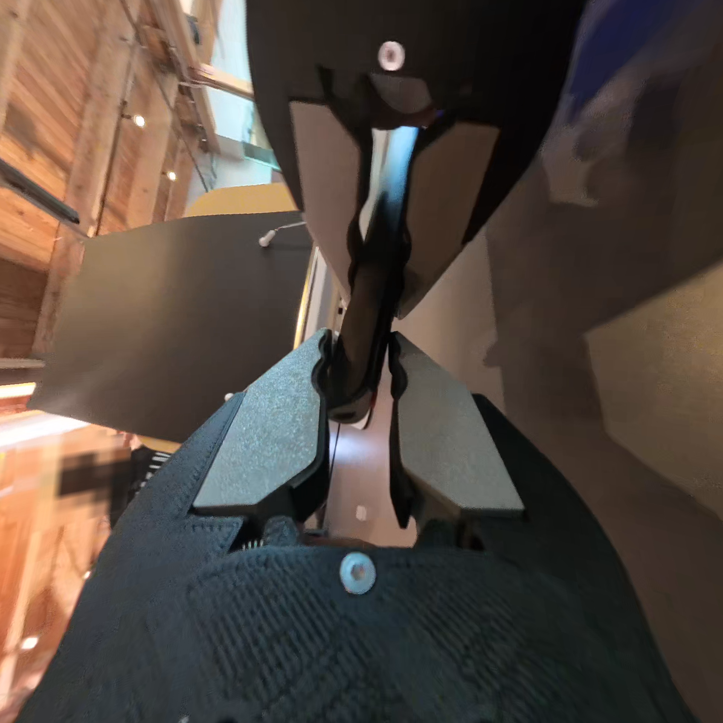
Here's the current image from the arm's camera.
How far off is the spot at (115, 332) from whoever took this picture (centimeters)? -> 41.3 centimetres
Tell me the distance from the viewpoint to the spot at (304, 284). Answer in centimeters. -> 33.5 centimetres
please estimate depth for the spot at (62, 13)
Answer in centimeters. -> 293.3 centimetres
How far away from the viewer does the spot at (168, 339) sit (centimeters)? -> 37.4 centimetres
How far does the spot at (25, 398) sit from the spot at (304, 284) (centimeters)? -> 397.8 centimetres
